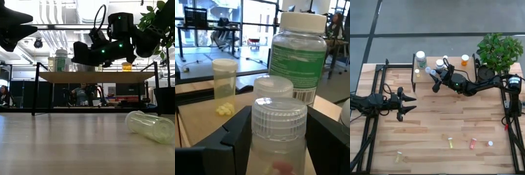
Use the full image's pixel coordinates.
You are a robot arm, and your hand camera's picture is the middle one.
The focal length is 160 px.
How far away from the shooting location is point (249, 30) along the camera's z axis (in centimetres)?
476.9

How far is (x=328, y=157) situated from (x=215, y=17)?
15.555 feet

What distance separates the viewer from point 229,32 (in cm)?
442.8

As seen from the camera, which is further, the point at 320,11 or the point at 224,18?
the point at 224,18

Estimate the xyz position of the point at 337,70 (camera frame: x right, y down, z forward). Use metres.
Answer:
(1.780, -0.397, 3.702)

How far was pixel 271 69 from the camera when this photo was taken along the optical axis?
187mm

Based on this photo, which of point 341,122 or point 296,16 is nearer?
point 341,122

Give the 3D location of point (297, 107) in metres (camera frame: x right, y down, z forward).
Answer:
(0.020, 0.012, 0.092)

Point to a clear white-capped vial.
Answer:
(278, 132)

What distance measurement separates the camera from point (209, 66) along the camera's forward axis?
131.89 inches

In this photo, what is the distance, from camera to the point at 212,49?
4726mm

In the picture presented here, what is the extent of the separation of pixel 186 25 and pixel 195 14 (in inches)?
12.23

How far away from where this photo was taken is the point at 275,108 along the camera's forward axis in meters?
0.091

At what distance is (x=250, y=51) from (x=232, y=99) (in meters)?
4.784

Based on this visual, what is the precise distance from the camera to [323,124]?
7.7 cm

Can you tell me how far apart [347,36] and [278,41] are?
12.252ft

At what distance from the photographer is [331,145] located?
6.9cm

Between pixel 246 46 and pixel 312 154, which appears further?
pixel 246 46
